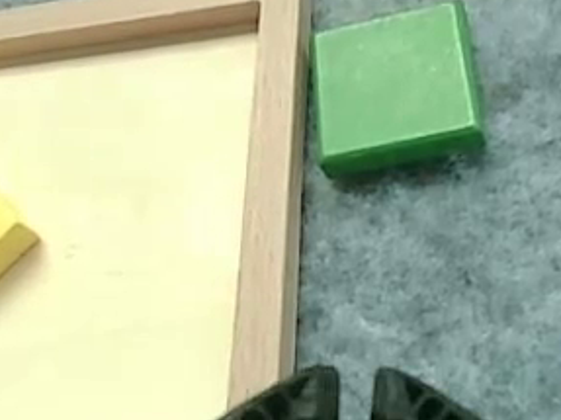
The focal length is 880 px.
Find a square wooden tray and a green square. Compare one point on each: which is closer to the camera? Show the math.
Square wooden tray: at (133, 118), depth ≈ 20.9 cm
Green square: at (395, 77), depth ≈ 18.7 cm
Depths: 18.7 < 20.9
Closer: green square
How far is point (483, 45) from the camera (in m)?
0.197
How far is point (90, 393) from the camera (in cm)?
18.2
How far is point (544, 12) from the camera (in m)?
0.197
